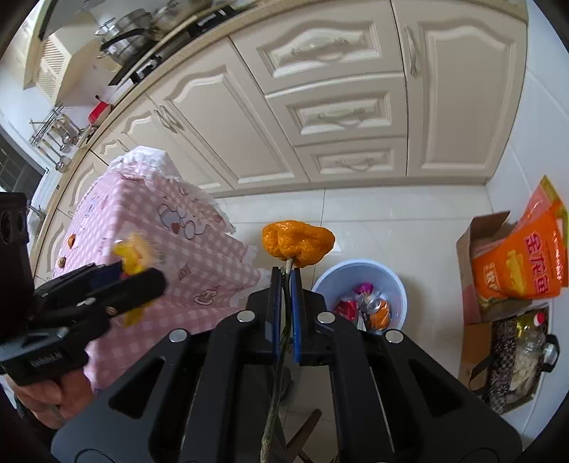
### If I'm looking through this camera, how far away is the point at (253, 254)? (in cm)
Approx. 54.0 centimeters

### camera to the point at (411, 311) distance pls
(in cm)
Approx. 63.0 centimeters

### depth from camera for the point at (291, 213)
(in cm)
Approx. 102.0 centimeters

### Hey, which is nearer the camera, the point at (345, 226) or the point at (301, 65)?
The point at (301, 65)

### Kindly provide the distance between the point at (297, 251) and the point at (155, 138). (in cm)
Approx. 98.8 centimeters

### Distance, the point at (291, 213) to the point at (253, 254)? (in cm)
Approx. 50.5 centimeters

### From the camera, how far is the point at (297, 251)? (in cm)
Approx. 11.3 centimeters

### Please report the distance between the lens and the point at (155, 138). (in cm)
Approx. 80.8 centimeters

